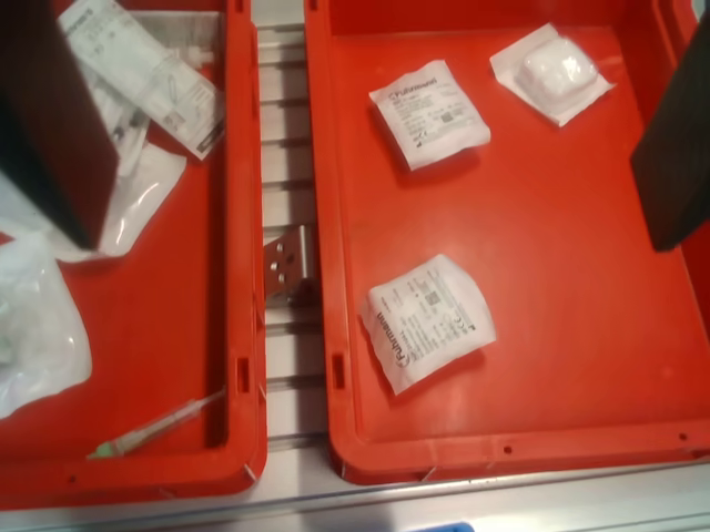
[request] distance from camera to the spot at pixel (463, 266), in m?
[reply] Approx. 0.509 m
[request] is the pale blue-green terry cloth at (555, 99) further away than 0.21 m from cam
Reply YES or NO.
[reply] I can't tell, because I don't see any pale blue-green terry cloth.
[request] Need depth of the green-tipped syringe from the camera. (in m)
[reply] Approx. 0.450 m
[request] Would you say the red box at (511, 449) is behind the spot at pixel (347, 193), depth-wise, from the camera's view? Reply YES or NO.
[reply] NO
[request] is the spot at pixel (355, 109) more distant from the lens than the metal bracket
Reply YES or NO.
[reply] YES
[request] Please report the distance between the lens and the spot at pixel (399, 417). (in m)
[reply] Approx. 0.462 m
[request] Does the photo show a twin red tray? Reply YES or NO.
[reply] YES
